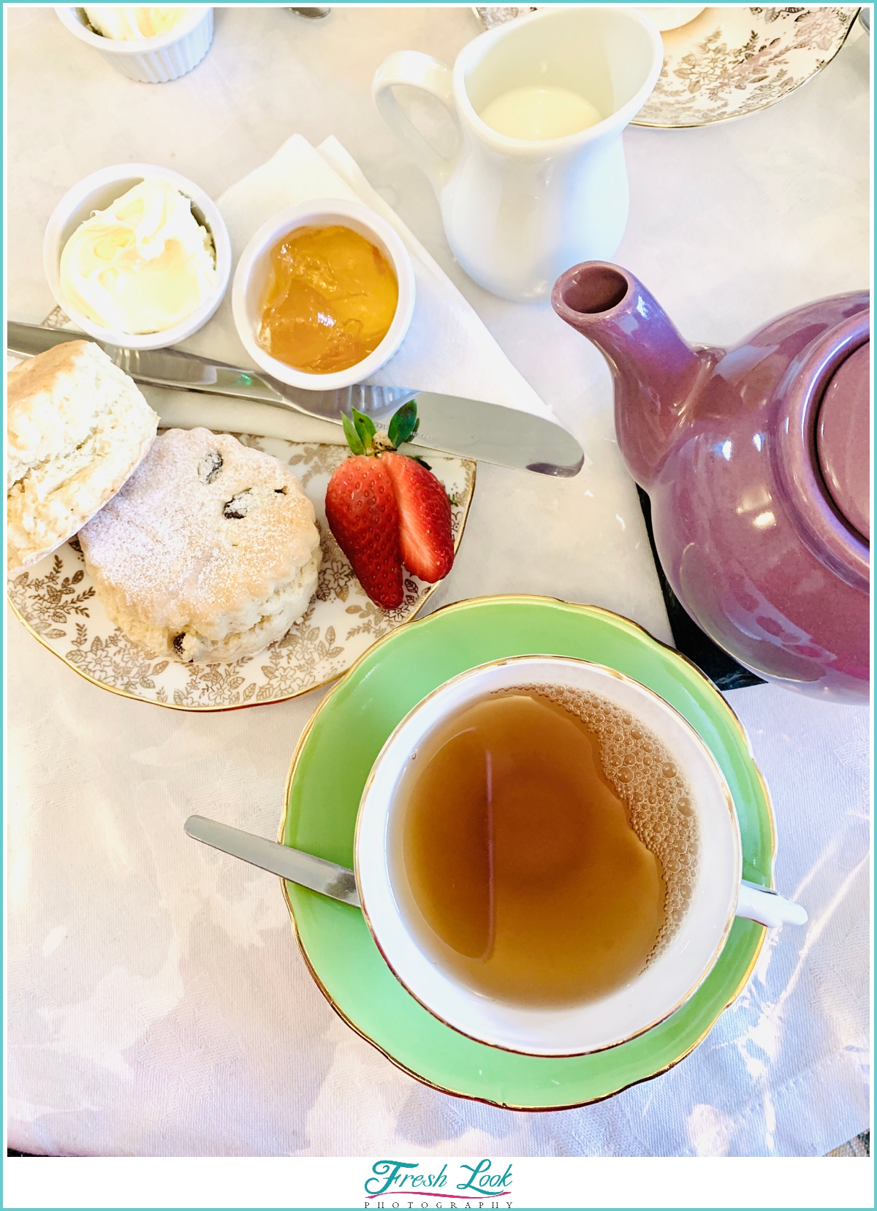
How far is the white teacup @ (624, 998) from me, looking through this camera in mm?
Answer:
245
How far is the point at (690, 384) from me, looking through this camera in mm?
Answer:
247
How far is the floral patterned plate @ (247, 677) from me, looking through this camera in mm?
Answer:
303
